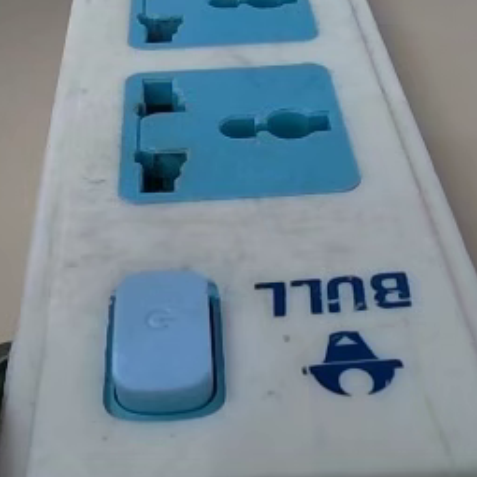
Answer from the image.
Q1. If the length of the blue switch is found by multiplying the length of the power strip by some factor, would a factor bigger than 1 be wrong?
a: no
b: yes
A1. b

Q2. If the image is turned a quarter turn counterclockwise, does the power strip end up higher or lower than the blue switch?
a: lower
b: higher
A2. b

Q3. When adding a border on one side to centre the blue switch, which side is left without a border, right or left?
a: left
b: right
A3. b

